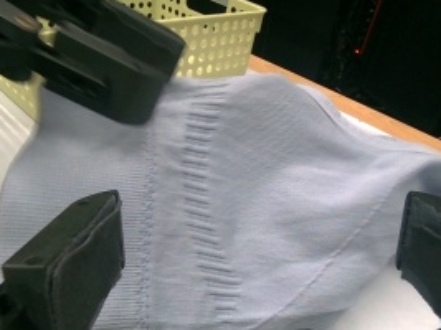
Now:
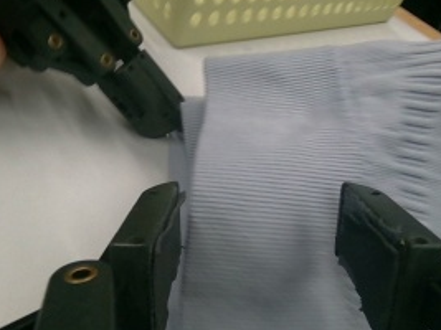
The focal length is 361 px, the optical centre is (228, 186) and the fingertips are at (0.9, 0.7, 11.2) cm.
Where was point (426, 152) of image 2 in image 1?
[207, 159]
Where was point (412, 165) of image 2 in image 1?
[195, 168]
